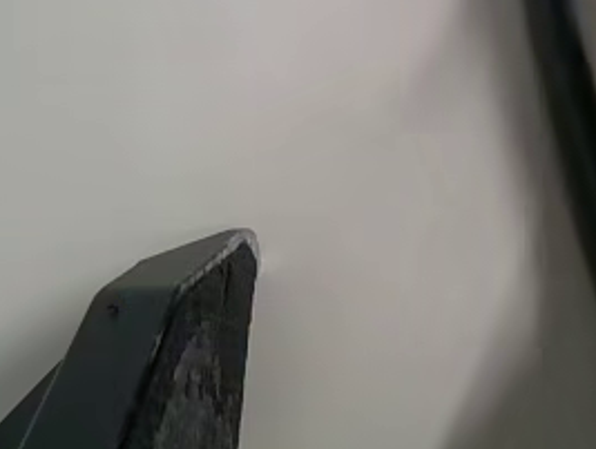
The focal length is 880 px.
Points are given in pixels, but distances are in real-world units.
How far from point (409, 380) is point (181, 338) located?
34 millimetres

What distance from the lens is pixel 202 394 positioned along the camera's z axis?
0.255 feet

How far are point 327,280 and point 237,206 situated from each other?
0.048 ft

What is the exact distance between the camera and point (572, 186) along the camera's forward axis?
0.11 m

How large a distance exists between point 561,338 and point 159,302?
0.166 feet

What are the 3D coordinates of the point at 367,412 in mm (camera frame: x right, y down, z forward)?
(8, 21, 98)

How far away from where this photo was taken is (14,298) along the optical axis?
107 mm

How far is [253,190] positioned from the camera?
11.1cm

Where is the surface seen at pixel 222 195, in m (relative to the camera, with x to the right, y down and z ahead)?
(-0.009, -0.004, 0.111)

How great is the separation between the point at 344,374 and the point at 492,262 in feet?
0.07

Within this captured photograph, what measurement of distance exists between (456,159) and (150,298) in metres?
0.05

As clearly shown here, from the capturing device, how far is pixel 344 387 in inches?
3.92

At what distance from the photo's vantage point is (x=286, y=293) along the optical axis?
0.10m

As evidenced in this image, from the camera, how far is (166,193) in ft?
0.37

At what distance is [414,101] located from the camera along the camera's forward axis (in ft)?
0.37

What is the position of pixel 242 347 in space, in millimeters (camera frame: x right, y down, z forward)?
(-6, 13, 99)

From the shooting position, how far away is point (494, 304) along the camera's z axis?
0.10 metres
